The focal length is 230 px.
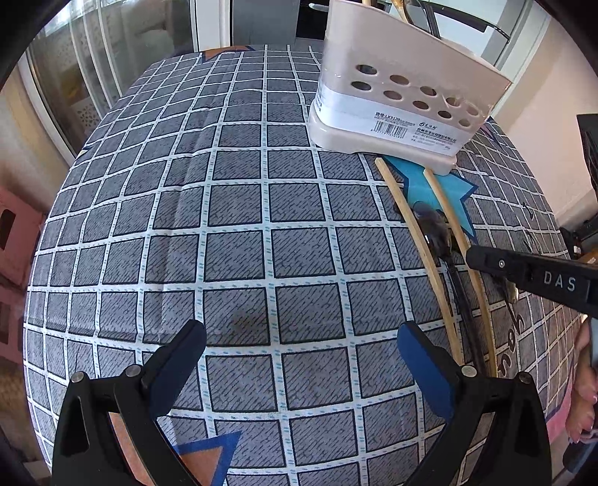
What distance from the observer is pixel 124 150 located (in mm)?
171

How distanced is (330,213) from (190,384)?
142 mm

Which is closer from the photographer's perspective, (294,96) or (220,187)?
(220,187)

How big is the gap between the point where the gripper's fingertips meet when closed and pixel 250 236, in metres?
0.058

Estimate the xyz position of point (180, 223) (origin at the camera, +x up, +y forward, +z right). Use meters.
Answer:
(0.022, 0.143, -0.084)

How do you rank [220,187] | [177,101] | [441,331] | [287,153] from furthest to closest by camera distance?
[177,101] → [287,153] → [220,187] → [441,331]

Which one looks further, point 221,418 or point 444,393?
point 221,418

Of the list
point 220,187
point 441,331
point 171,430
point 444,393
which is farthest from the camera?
point 220,187

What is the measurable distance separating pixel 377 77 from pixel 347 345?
0.576 feet

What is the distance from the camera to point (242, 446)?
0.093 metres

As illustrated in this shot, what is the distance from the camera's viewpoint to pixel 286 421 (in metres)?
0.103

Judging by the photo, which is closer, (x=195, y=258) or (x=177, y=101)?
(x=195, y=258)

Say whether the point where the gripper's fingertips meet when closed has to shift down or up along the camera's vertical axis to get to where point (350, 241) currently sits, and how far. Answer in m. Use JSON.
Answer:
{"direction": "up", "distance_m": 0.044}

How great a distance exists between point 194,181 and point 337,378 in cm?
16.7

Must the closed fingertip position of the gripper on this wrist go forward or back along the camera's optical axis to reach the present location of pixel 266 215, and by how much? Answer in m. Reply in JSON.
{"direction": "forward", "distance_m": 0.021}

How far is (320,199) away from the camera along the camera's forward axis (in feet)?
0.530

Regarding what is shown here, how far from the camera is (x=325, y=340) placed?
0.405ft

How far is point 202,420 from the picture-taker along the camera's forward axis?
0.097 meters

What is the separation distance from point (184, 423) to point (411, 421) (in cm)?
13.8

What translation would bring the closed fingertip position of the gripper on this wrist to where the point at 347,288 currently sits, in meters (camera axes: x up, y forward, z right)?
(0.015, 0.006, 0.028)

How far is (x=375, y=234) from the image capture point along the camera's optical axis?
0.508 ft

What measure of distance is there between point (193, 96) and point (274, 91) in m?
0.101

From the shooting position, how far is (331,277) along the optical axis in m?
0.138

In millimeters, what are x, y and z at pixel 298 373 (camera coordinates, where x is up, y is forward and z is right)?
(-64, 114, -1)

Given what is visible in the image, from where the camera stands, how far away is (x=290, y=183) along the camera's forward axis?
0.164 metres

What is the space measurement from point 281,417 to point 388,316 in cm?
8.7

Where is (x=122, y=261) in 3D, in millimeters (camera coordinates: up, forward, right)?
(-4, 127, -126)
